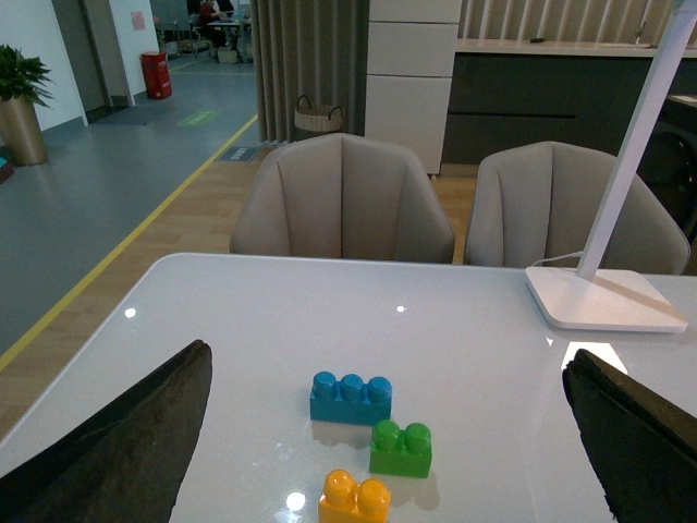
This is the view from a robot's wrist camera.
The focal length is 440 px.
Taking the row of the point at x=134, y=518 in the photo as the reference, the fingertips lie above it.
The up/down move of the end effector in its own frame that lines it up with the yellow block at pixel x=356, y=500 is 30 centimetres down.
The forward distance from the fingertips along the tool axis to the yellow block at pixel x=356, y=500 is 15 centimetres.
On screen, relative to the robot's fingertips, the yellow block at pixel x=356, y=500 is lower.
